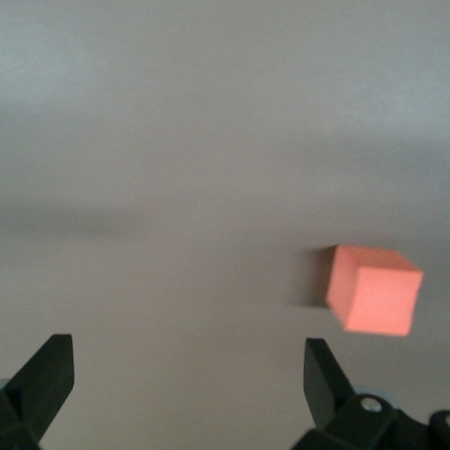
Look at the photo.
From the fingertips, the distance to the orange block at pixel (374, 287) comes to 23.6 cm.
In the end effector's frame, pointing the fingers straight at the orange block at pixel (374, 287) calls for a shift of 15.1 cm right and 2.1 cm down.
